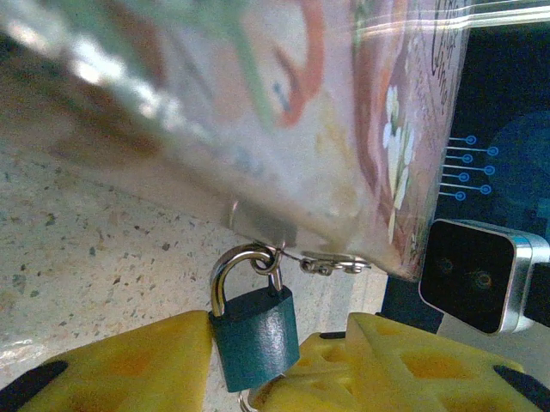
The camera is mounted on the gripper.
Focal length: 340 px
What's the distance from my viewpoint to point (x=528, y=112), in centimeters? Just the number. 60.1
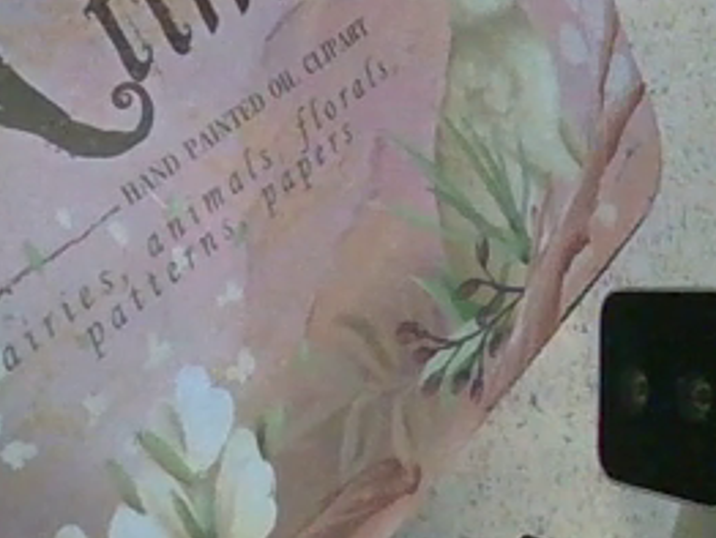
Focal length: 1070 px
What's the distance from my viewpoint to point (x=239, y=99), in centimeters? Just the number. 12.8
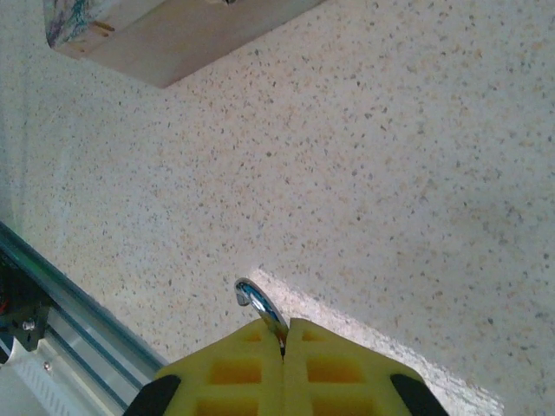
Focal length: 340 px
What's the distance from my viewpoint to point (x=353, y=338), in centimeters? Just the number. 20.4
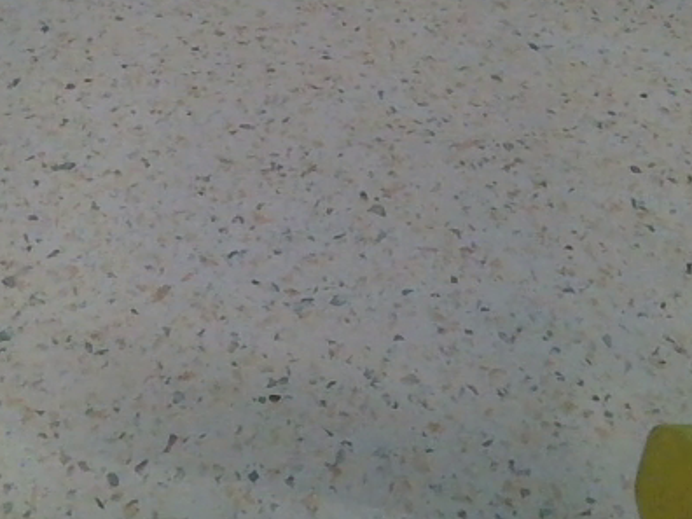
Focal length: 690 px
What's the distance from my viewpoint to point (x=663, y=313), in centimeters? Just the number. 20.4
